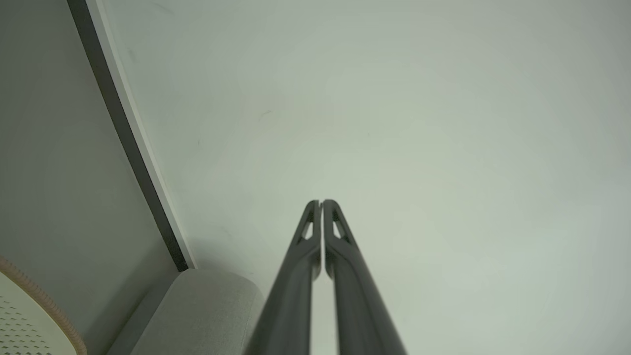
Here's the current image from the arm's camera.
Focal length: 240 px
depth reading for pixel column 274, row 138: 59.1 cm
farther of pixel column 558, row 218 and pixel column 537, row 342: pixel column 537, row 342
distance camera to pixel column 127, row 151: 61.7 cm
spatial distance pixel column 128, row 78 to pixel column 127, row 151: 19.1 cm
